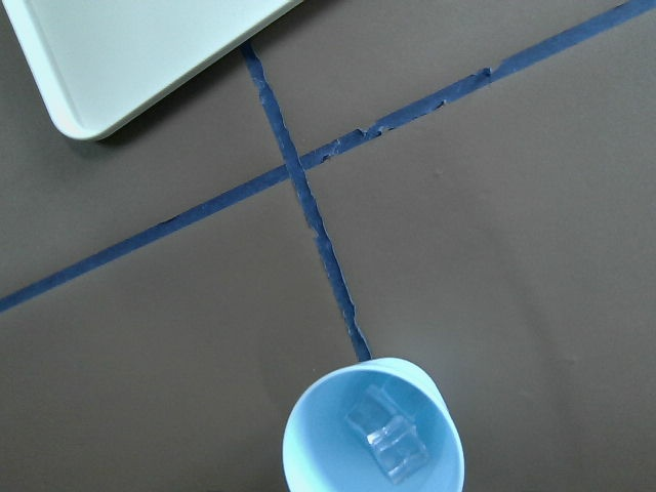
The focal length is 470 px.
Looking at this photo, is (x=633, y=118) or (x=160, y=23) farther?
(x=160, y=23)

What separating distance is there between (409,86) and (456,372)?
17.1 centimetres

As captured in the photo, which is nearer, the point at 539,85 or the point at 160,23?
the point at 539,85

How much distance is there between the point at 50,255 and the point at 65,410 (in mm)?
112

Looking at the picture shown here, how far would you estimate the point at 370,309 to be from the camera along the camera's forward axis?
11.25 inches

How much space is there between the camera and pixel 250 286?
307 mm

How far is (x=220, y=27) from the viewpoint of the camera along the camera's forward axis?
1.048ft

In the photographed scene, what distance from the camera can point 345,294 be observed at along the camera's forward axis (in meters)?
0.290

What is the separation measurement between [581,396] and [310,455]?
0.488 feet

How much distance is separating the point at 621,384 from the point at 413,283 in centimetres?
12.0

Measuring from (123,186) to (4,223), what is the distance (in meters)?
0.109

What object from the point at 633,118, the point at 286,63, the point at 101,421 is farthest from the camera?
the point at 101,421

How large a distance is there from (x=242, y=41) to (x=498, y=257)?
0.213 metres

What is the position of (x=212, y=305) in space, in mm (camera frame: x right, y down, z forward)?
(-77, 41, 313)

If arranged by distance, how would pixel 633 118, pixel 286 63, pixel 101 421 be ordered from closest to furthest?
pixel 633 118 < pixel 286 63 < pixel 101 421

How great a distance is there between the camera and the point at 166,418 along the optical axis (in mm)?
317

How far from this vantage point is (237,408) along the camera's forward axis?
1.000 feet

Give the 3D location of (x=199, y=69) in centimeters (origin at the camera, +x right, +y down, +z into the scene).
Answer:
(-8.7, -11.7, 31.6)

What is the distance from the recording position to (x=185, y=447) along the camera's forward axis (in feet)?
1.026

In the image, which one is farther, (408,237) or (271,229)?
(271,229)

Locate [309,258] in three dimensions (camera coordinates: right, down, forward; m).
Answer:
(-0.013, 0.009, 0.298)

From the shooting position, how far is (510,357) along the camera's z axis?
0.867 ft

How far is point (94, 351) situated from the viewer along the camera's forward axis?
0.335 m
